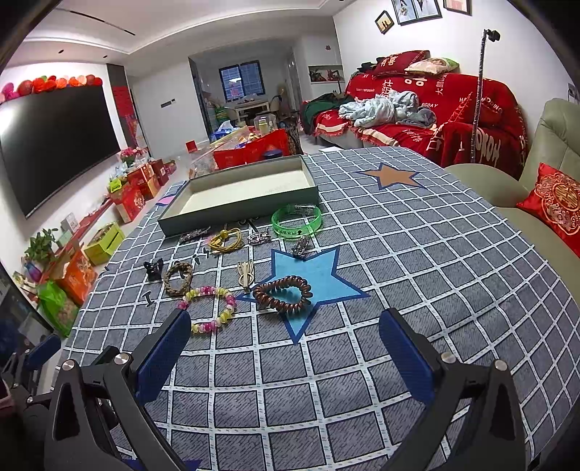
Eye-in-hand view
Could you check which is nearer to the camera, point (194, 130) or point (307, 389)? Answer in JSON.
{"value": "point (307, 389)"}

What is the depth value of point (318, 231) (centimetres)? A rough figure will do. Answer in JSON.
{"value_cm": 31}

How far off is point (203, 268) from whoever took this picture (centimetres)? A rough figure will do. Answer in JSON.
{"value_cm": 29}

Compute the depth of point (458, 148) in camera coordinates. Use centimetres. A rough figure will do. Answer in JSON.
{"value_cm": 66}

